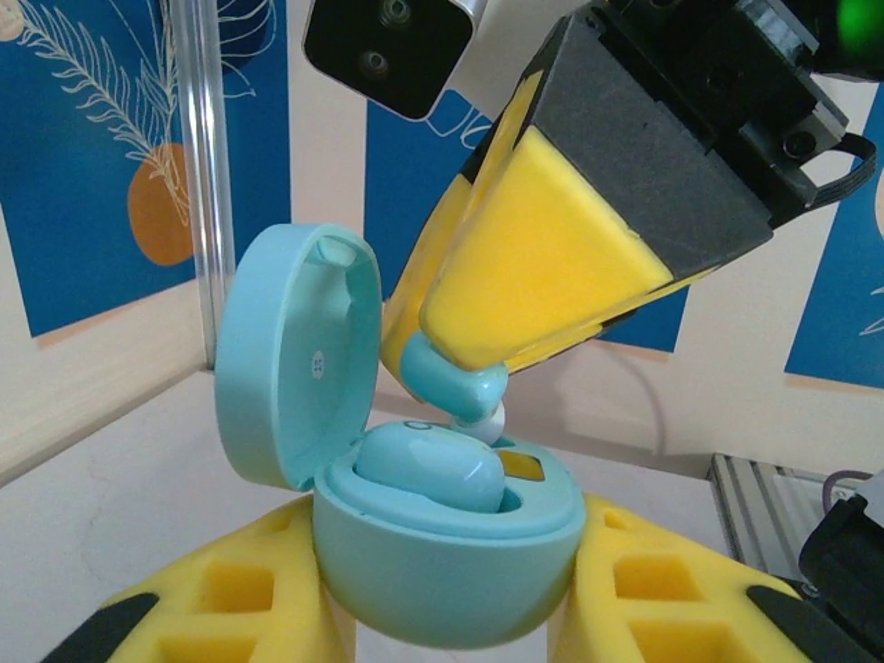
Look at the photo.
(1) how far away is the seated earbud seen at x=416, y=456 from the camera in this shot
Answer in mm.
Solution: 77mm
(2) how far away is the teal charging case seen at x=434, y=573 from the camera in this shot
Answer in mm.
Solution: 67mm
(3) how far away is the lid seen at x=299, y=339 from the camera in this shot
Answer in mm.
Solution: 91mm
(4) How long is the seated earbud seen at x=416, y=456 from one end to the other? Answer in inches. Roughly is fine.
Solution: 1in
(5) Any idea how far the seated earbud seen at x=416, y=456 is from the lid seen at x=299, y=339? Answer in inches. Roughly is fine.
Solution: 1in
